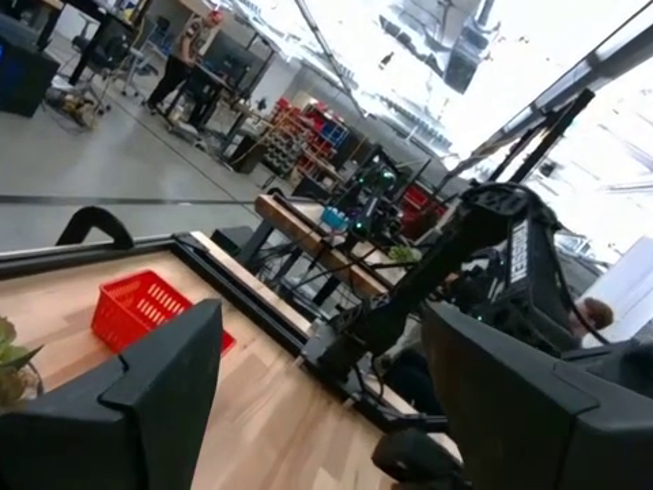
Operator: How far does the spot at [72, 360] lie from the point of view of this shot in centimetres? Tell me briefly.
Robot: Its depth is about 42 cm.
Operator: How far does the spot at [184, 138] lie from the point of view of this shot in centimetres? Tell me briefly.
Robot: Its depth is about 505 cm.
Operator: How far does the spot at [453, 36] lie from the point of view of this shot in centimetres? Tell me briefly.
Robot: Its depth is about 459 cm.
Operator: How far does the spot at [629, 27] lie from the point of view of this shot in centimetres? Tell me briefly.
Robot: Its depth is about 225 cm.
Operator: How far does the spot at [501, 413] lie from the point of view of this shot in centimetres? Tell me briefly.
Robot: Its depth is about 8 cm.
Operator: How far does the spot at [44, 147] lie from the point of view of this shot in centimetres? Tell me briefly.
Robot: Its depth is about 291 cm.
